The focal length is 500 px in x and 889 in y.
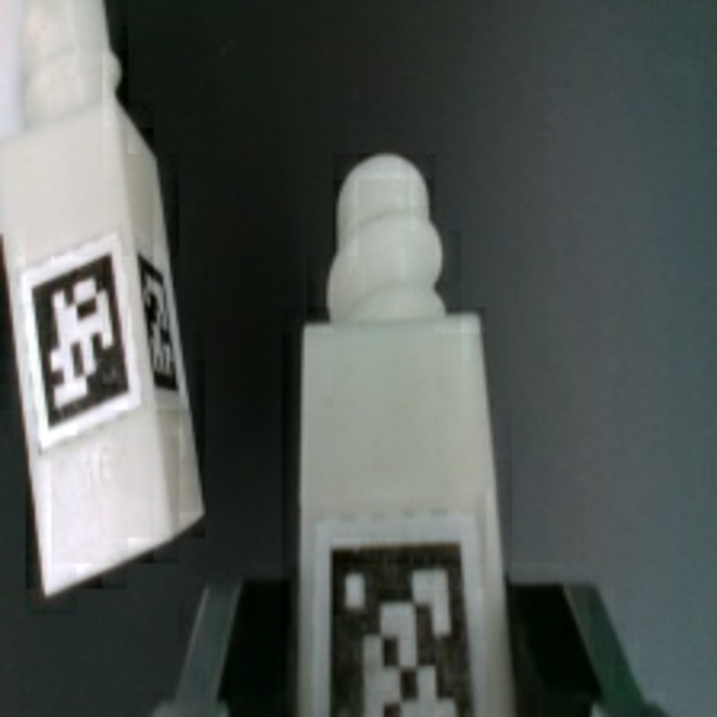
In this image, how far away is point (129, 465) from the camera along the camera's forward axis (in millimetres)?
118

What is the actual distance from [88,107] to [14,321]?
1.31 inches

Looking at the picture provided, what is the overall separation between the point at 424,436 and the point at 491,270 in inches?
3.43

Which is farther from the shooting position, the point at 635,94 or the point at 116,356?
the point at 635,94

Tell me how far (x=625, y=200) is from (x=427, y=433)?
0.381 feet

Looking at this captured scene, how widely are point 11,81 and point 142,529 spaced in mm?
92

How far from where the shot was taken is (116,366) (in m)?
0.119

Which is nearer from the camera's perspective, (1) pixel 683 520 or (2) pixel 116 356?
(2) pixel 116 356

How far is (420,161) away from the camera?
15.8 cm

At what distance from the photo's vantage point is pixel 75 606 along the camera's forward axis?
14.6 cm

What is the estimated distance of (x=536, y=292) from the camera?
0.521 ft

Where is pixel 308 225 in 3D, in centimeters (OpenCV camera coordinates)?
(-1.7, -2.2, 15.5)

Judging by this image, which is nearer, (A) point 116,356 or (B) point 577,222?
(A) point 116,356

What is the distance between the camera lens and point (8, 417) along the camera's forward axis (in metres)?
0.146

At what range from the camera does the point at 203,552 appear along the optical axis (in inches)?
5.85

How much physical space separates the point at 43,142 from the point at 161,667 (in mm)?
85

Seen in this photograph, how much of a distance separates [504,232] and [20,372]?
133 mm

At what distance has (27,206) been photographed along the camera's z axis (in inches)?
4.71

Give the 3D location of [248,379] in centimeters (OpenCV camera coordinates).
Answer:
(-3.5, 0.4, 15.1)

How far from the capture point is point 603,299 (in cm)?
16.0

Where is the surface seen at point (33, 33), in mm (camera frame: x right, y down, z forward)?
(-83, -45, 128)
